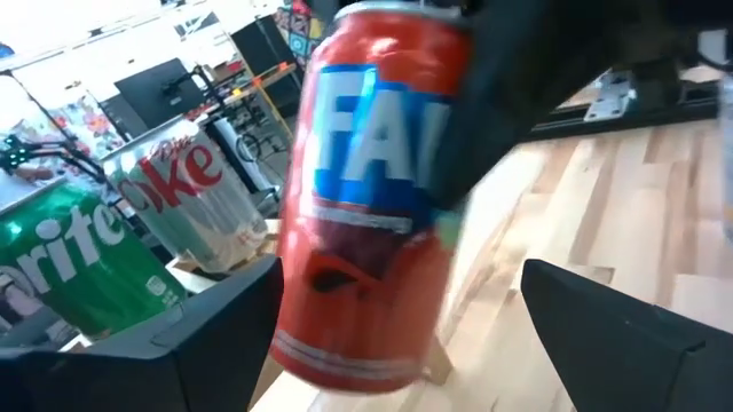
Operator: If you walked around to the far side and faced the camera, would the Coke can at (168, 172) be on your right or left relative to the red can at (368, 245)?
Robot: right
Operator: Which side of the Sprite can at (77, 261) would I tap, right or left as seen in the image, to move it closer to the red can at (368, 245)?
Robot: left
Operator: If a lamp at the camera lit two equally pale objects, which would get less light, the red can at (368, 245) or the Sprite can at (77, 261)?
Robot: the Sprite can
Operator: Is it false that the Sprite can at (77, 261) sits right of the photo's centre?
Robot: yes
